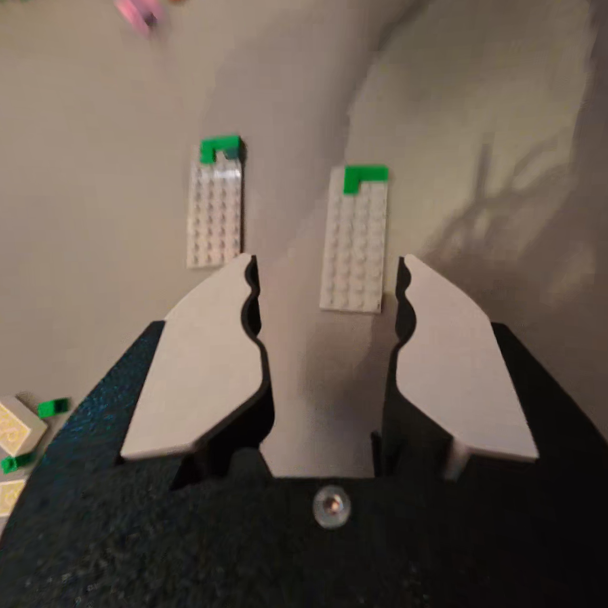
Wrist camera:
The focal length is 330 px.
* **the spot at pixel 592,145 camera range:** 153 mm
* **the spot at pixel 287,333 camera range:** 178 mm
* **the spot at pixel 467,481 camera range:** 63 mm
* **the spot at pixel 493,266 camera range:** 158 mm
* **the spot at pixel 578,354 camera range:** 145 mm
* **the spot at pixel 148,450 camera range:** 65 mm
